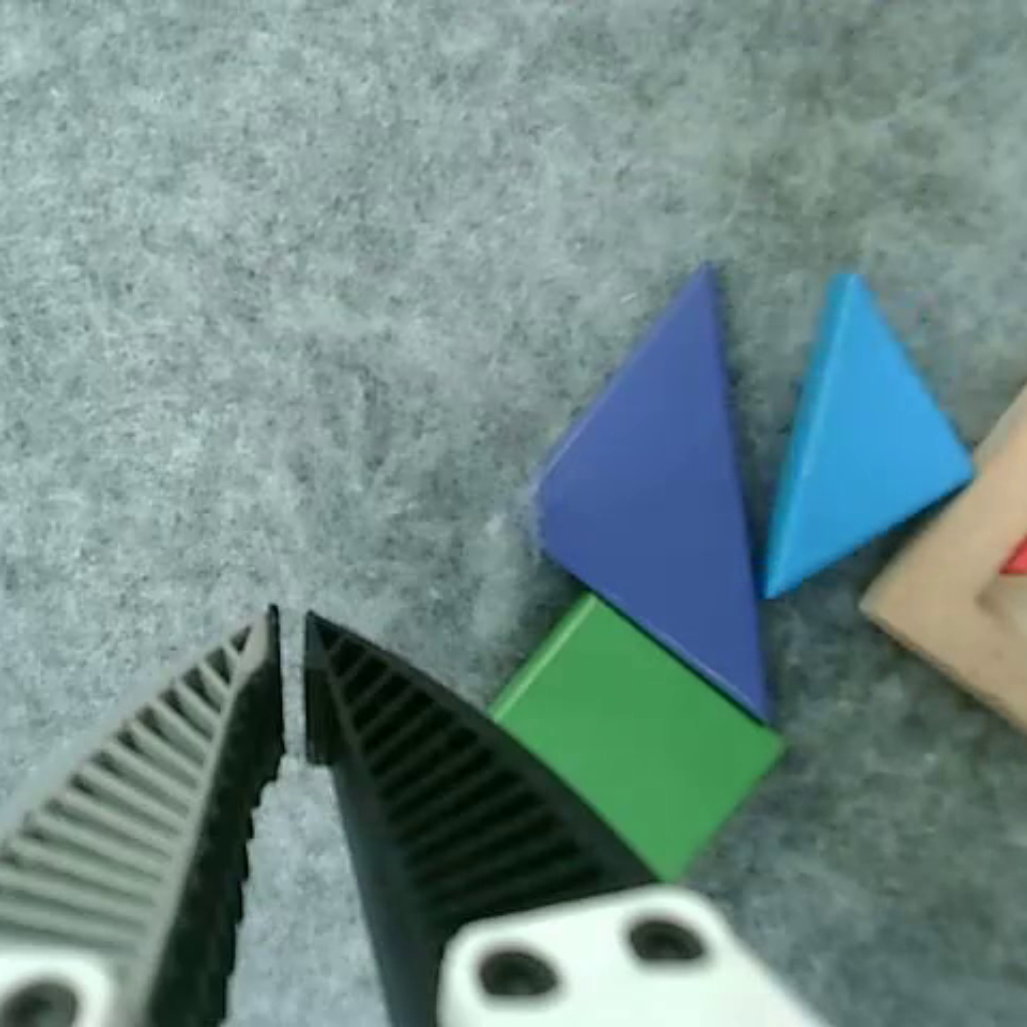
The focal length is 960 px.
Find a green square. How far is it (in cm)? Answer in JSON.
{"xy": [638, 730], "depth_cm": 13.8}
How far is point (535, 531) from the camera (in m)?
0.149
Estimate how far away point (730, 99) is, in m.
0.146
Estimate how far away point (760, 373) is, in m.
0.146
